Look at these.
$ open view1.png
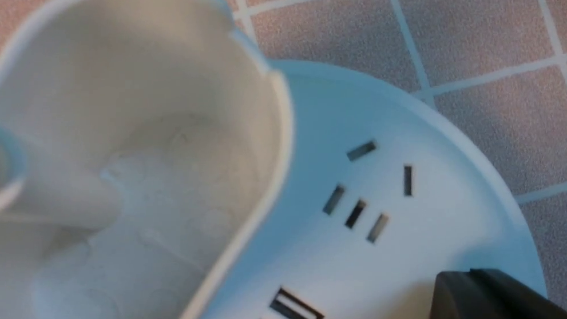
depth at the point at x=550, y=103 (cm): 13.9
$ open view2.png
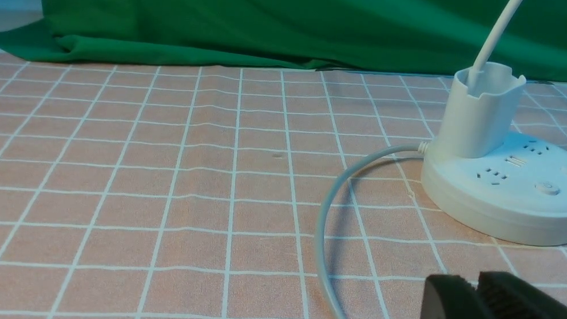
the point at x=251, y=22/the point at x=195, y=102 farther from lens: point at x=251, y=22
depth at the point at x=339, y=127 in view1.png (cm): 9.9
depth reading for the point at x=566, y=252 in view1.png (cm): 13.3
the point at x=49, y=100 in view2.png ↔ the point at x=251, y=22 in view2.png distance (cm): 24.4
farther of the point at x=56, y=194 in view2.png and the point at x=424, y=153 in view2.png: point at x=424, y=153 in view2.png
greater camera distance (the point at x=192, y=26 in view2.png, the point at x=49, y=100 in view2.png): point at x=192, y=26 in view2.png
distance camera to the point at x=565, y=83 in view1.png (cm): 14.0
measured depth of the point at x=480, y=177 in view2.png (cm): 38.6
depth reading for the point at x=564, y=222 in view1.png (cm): 13.4
